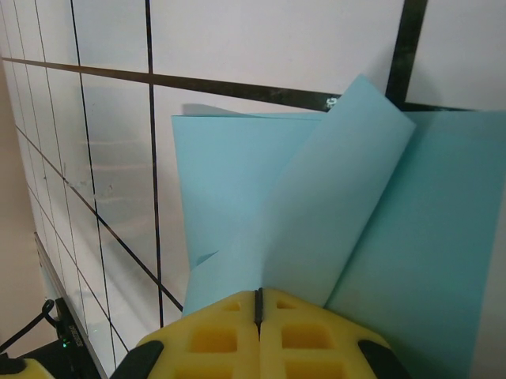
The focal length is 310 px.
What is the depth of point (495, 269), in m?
0.050
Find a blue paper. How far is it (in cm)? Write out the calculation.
Position in the image: (292, 237)
Endpoints: (293, 119), (304, 298)
Apparent size = sqrt((304 - 293)**2 + (298 - 119)**2) = 179 px
Real size ~ 4.6 cm
Depth = focal length * real size / apparent size = 310 * 4.6 / 179 = 8.0 cm
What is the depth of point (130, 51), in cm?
13.5
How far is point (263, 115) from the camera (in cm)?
8.2
